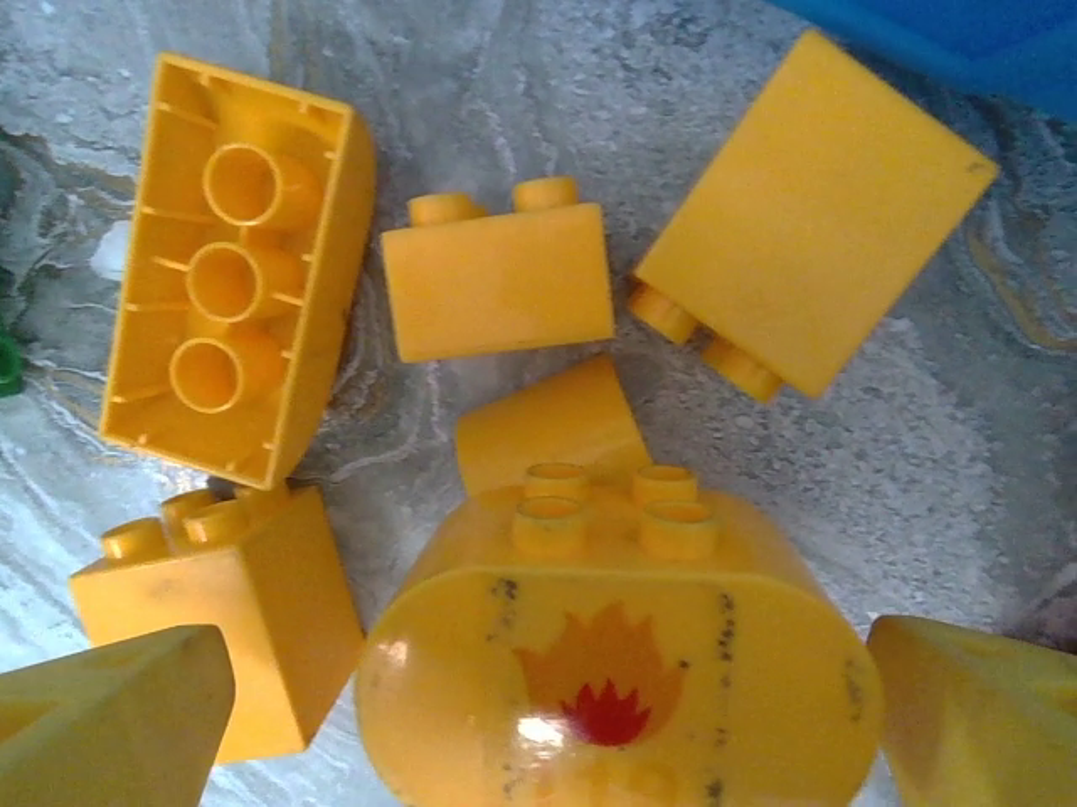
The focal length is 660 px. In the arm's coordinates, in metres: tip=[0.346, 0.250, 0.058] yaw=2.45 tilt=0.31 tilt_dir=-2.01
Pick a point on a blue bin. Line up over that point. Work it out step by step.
Blue bin: at (1012, 49)
Spot straight below the gripper: (548, 652)
Error right in the image: about 0.061 m
Error up in the image: about 0.080 m
Image right, in the arm's axes = (cos(yaw), sin(yaw)) = (cos(2.45), sin(2.45)) = (-0.770, 0.638)
Image up, in the arm's axes = (-sin(yaw), cos(yaw)) = (-0.638, -0.770)
Move = error right * image right + error up * image up = 0.061 * (-0.770, 0.638) + 0.080 * (-0.638, -0.770) = (-0.098, -0.023) m
New position = tip + move = (0.346, 0.250) + (-0.098, -0.023) = (0.248, 0.227) m
Length of the move = sqrt((-0.098)^2 + (-0.023)^2) = 0.101 m
Already lined up (within 0.02 m)? 0.101 >= 0.02, so no
